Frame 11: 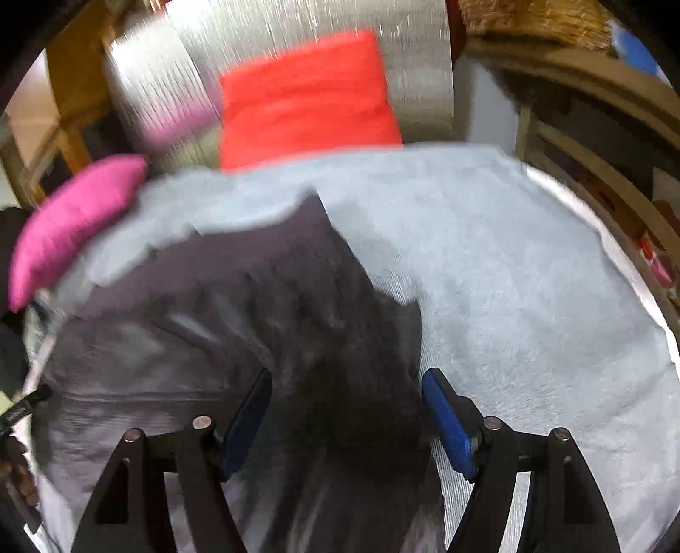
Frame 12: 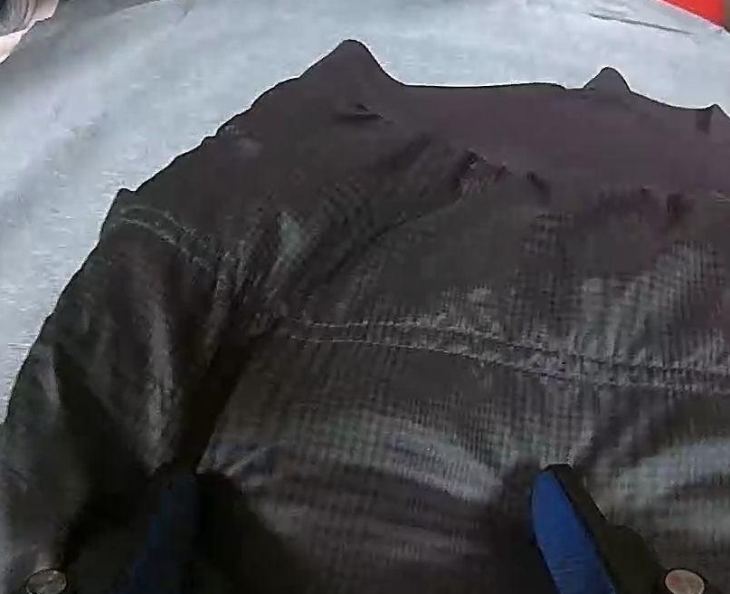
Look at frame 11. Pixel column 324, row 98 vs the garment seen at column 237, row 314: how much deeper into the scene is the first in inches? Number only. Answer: 10.1
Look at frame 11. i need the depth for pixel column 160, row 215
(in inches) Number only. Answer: 14.1
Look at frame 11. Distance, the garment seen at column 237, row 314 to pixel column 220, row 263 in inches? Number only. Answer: 2.7
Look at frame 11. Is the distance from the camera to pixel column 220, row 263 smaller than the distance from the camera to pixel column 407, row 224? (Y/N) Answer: Y
